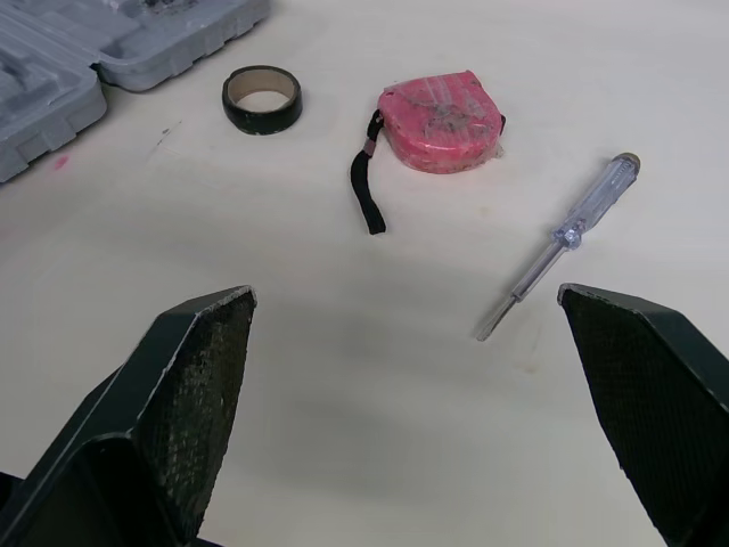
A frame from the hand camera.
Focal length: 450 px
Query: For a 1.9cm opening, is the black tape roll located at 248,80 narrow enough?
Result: no
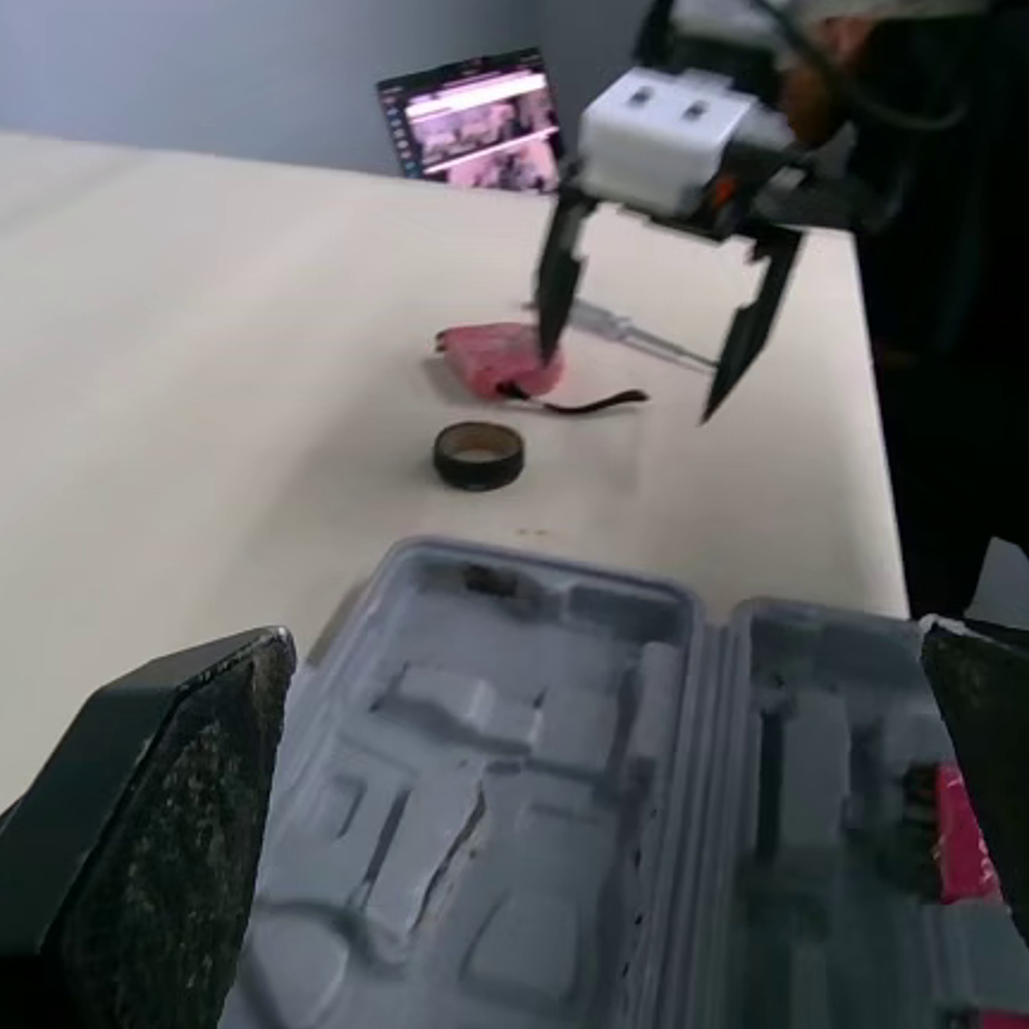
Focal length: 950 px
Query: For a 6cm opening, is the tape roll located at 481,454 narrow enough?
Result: yes
